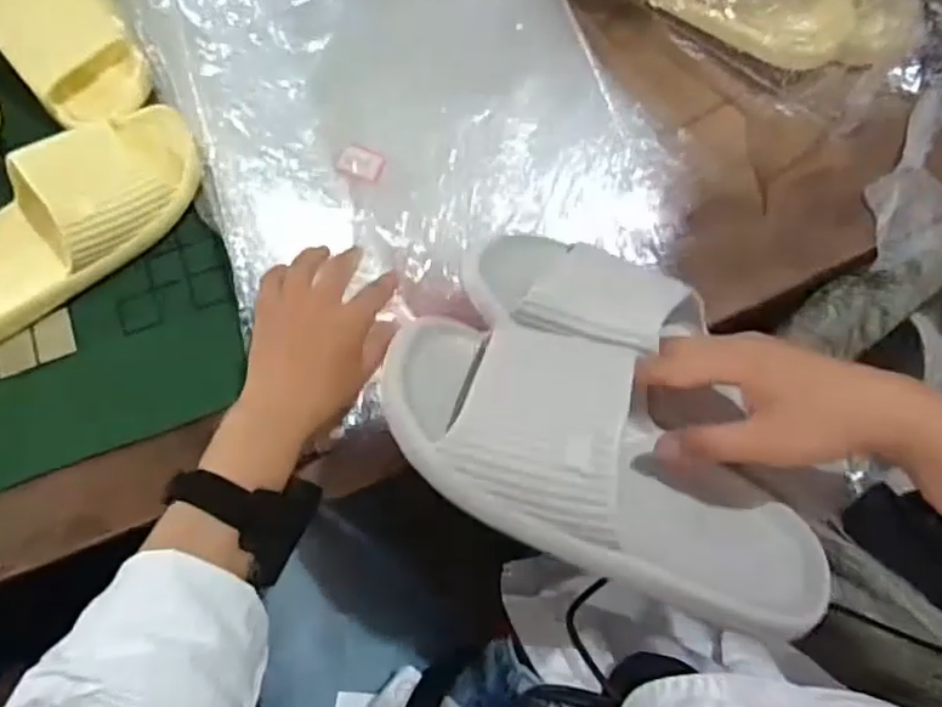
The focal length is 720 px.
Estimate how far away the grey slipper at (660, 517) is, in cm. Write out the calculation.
Edge pixels: (379, 376), (828, 576)
Actual span across the view ≈ 26.0 cm
Apparent span = √((828 - 379)² + (576 - 376)²) = 492 px
Distance from the camera = focal length · actual span / apparent span = 720 · 26.0 / 492 = 38.0 cm
